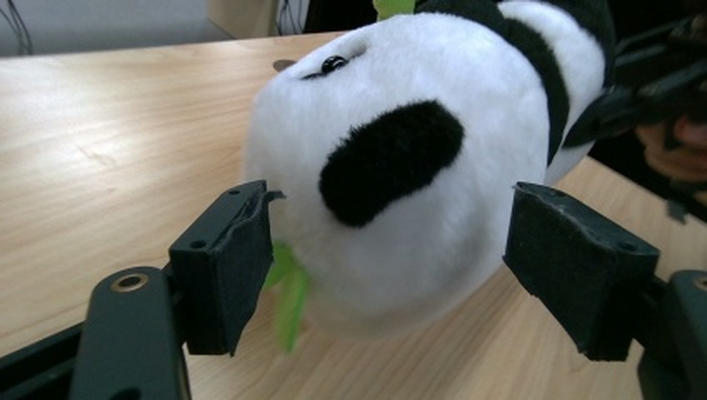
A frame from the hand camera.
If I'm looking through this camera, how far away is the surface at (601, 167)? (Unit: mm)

475 millimeters, roughly.

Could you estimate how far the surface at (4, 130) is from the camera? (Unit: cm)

Estimated at 24 centimeters.

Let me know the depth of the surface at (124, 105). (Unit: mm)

Its depth is about 298 millimeters.

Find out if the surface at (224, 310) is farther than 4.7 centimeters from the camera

Yes.

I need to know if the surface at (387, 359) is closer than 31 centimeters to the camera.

Yes.

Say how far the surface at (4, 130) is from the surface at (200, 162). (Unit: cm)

roughly 13 centimeters

